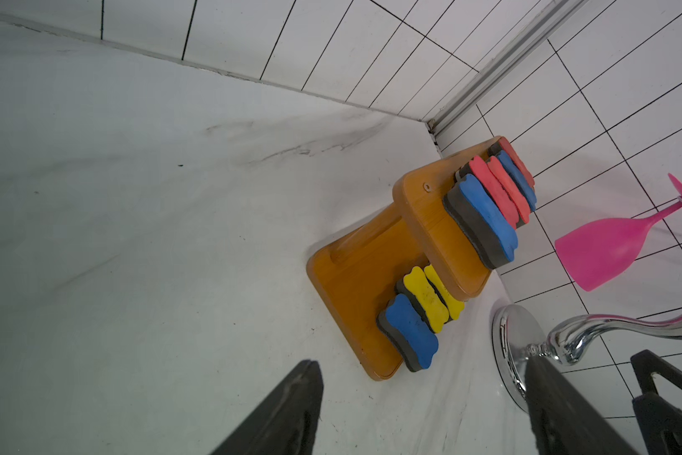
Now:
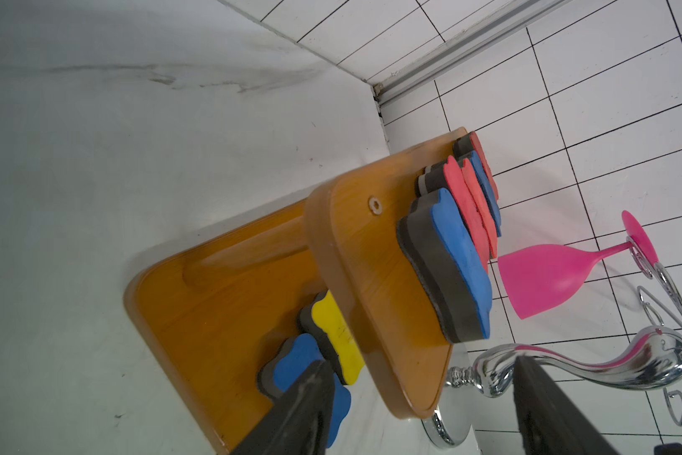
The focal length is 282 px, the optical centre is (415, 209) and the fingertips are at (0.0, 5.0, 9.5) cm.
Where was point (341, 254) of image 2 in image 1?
[412, 208]
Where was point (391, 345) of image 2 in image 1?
[447, 261]
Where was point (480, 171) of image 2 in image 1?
[509, 164]
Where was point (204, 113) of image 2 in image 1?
[326, 166]
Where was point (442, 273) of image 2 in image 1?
[473, 222]
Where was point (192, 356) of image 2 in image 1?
[341, 302]
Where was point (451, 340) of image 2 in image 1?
[488, 267]
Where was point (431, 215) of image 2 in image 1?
[459, 188]
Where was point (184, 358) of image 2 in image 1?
[337, 302]
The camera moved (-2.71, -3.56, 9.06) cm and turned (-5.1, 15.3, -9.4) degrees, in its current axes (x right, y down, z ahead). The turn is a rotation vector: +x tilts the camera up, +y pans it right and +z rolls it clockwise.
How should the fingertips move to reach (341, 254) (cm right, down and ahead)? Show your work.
In image 1: (412, 208)
Lens distortion: small
Without the rotation = (412, 208) rotated by (5.1, -15.3, 9.4) degrees = (337, 175)
Shift in y = 175 - 254 = -79 px
Pixels from centre = 175 - 209 = -34 px
Depth = (focal length * move down - pixels from centre * move ahead) / shift = (282 * (-3.56) - (-34) * 9.06) / (-79) = (-1003.92 - (-308.04)) / (-79) = -695.88 / (-79) = 8.8 cm
Right of the camera = (x - centre x) * depth / focal length = (341 - 415) * 8.8 / 282 = -2.3 cm
Down from the camera = (y - centre y) * depth / focal length = (254 - 209) * 8.8 / 282 = 1.4 cm
From the fingertips = (right, down, depth) - fingertips = (-2.3, 1.4, 8.8) - (0.0, 5.0, 9.5) = (-2.3, -3.6, -0.7) cm
Between the fingers? no
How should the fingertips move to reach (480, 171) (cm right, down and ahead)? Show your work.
In image 1: (509, 164)
Lens distortion: small
Without the rotation = (509, 164) rotated by (5.1, -15.3, 9.4) degrees = (439, 150)
Shift in x = 439 - 480 = -41 px
Pixels from centre = 439 - 415 = 24 px
Depth = (focal length * move right - pixels from centre * move ahead) / shift = (282 * (-2.71) - 24 * 9.06) / (-41) = (-764.22 - 217.44) / (-41) = -981.66 / (-41) = 23.9 cm
Right of the camera ~ 5.5 cm
Down from the camera ~ -3.0 cm
From the fingertips = (right, down, depth) - fingertips = (5.5, -3.0, 23.9) - (0.0, 5.0, 9.5) = (5.5, -8.0, 14.4) cm
Between the fingers? no
